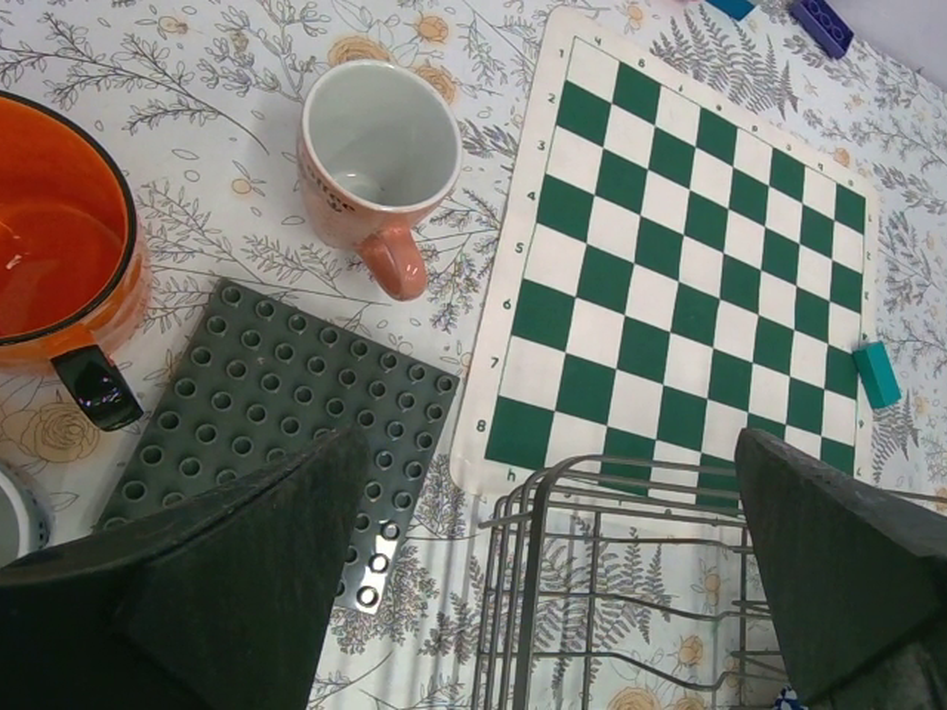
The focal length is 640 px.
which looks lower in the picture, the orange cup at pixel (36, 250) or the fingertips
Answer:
In the picture, the fingertips appear lower than the orange cup at pixel (36, 250).
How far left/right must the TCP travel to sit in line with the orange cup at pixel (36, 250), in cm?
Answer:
From here, 22.5 cm to the left.
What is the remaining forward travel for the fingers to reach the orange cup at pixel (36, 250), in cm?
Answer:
The orange cup at pixel (36, 250): 13.2 cm.
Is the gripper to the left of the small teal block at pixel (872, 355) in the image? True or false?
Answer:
True
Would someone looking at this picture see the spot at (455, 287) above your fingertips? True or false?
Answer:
True.
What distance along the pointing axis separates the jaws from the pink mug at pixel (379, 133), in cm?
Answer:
I'd say 20.8 cm.
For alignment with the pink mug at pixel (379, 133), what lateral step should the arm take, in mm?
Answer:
Approximately 86 mm to the left.
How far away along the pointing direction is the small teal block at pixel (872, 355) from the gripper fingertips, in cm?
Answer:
About 24.4 cm, forward only.
